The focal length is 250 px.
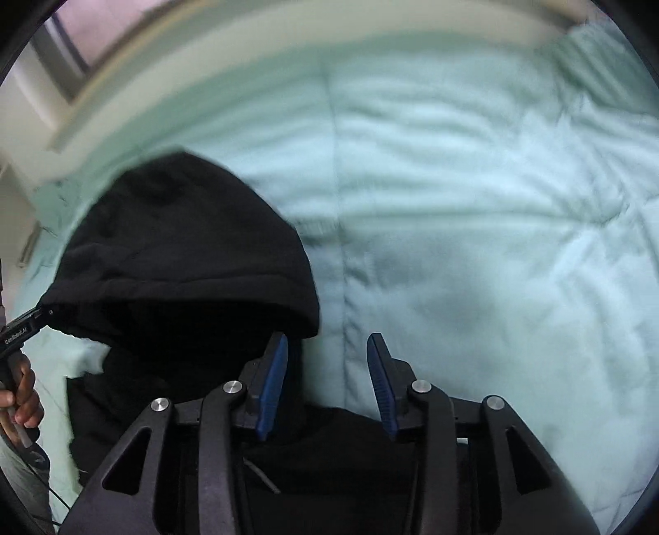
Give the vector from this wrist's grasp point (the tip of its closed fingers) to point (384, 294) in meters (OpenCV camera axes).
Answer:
(0.044, -0.018, 0.074)

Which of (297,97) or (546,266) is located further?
(297,97)

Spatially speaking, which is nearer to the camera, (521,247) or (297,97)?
(521,247)

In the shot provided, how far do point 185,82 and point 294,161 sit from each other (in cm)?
37.2

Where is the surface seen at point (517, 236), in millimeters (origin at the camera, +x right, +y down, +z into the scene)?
(177, -33, 190)

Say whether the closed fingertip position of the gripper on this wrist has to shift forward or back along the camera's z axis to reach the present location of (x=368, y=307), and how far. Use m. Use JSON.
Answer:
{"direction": "forward", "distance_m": 0.073}

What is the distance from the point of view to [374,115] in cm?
26.9

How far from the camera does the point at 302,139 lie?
284 millimetres

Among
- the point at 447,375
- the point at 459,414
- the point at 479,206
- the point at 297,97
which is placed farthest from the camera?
the point at 297,97

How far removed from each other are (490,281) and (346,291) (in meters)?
0.126

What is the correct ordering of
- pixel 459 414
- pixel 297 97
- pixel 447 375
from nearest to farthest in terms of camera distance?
pixel 459 414 → pixel 447 375 → pixel 297 97

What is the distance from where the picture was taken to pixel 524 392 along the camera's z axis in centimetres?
14.2

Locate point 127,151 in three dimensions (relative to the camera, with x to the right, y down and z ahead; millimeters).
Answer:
(-451, -267, 381)

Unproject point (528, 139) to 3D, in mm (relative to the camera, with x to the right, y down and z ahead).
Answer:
(253, -168, 214)

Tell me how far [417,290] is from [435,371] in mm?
67

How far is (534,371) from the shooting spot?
0.145 meters

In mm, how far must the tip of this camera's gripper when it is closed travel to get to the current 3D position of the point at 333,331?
73

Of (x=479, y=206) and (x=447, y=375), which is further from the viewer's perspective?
(x=479, y=206)

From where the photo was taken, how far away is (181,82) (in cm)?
34.5

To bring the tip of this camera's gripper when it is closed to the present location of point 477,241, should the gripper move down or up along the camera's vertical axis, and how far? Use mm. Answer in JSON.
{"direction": "up", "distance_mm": 63}

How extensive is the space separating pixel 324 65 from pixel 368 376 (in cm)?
41.6

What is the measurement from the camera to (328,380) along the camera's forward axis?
18.7 cm

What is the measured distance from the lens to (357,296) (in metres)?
0.208

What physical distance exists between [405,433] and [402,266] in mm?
159

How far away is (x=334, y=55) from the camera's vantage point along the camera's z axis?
0.960 ft

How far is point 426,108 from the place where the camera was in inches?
10.02

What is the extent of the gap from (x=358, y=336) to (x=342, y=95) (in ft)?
1.001
